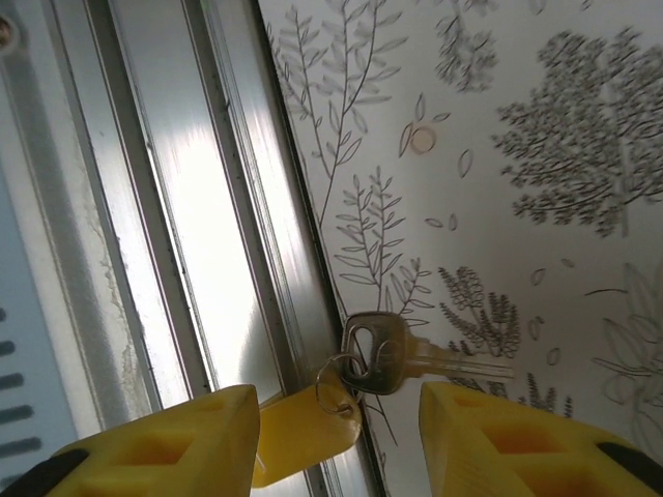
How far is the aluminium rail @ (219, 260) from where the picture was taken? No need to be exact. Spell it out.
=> Thirteen centimetres
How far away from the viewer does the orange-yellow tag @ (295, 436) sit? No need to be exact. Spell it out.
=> Twelve centimetres
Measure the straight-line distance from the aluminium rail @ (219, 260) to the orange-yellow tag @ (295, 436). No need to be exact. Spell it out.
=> Six centimetres
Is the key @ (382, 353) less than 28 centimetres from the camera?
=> Yep
